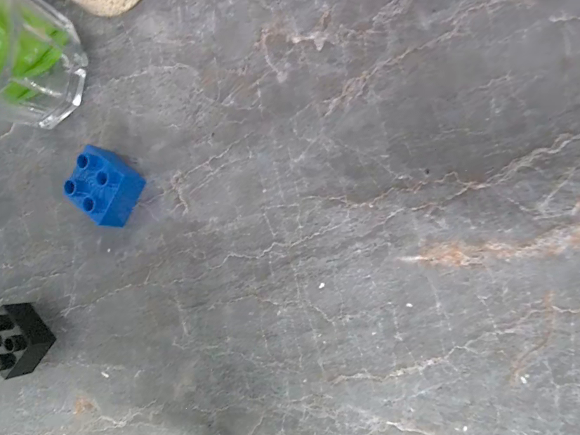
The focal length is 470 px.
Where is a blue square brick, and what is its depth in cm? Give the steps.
Pixel: (105, 187)
Endpoints: (87, 215), (119, 158)
Size in the image = √((119 − 87)² + (215 − 158)²) = 65 px
Physical size ≈ 3.5 cm
Distance = focal length × physical size / size in the image = 470 × 3.5 / 65 = 25.3 cm
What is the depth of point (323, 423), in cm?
25.3
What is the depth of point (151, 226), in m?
0.280
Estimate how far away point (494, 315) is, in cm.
22.6
